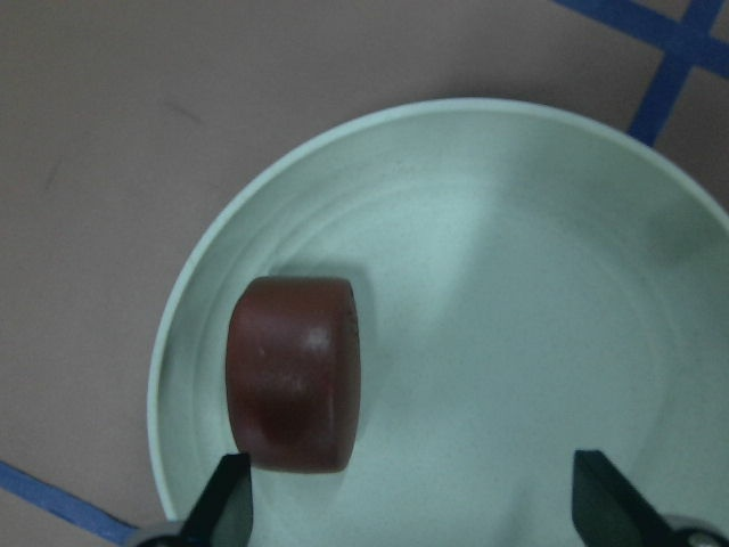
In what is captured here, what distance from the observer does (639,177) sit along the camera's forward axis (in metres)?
0.154

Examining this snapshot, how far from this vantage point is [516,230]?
175mm

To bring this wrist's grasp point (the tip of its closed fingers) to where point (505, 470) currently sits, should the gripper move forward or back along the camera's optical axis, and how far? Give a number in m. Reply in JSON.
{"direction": "forward", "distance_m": 0.025}

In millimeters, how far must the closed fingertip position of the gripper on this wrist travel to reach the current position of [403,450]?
27

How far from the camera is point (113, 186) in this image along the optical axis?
7.32 inches

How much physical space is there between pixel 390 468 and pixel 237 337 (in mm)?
79

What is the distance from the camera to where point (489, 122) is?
15.4 cm

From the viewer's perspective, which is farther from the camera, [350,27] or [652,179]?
[350,27]

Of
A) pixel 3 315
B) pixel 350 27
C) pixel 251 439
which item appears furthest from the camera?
pixel 3 315

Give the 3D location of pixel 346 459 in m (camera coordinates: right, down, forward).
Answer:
(-0.007, 0.059, 0.165)

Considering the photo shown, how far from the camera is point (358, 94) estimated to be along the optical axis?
17.7cm

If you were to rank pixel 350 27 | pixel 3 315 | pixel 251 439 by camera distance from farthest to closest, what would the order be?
pixel 3 315 > pixel 350 27 > pixel 251 439

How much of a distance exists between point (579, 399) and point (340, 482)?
89 millimetres

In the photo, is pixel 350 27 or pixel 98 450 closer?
pixel 350 27

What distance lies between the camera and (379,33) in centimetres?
17.4

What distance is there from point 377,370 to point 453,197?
0.065 meters

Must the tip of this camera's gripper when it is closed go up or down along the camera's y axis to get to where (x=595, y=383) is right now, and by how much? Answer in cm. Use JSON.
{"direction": "up", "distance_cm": 2.1}

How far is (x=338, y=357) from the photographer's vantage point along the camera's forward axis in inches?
5.90

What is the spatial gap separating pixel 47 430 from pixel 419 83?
18.6cm

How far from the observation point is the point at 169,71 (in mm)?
180

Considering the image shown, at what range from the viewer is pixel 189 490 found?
17.7 centimetres

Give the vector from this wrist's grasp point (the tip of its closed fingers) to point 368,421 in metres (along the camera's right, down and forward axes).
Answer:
(-0.012, -0.006, 0.026)

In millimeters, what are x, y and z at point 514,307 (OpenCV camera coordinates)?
(49, 12, 178)

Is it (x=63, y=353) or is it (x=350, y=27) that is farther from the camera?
(x=63, y=353)

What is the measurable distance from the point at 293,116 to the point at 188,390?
9.9cm

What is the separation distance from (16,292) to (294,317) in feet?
0.384

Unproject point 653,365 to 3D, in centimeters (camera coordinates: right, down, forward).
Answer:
(9.4, 3.1, 17.5)
